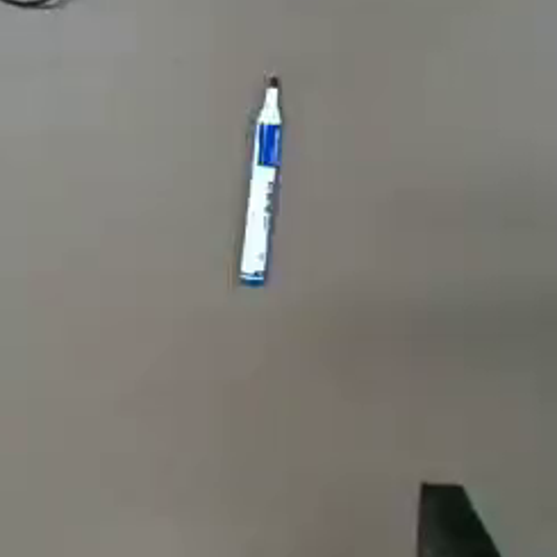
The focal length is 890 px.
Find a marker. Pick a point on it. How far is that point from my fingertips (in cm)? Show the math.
Where the fingertips would meet: pixel (166, 496), depth ≈ 15.6 cm
Marker: pixel (267, 128), depth ≈ 57.7 cm
Forward = object depth - fingertip depth = 57.7 - 15.6 = 42.1 cm
Right of the fingertips ≈ 4.4 cm
Down from the fingertips ≈ -10.4 cm
Total distance = √(forward² + right² + down²) = √(42.1² + 4.4² + (-10.4)²) = 43.6 cm
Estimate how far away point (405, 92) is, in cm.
57.9
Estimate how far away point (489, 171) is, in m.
0.581
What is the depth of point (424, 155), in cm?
58.2
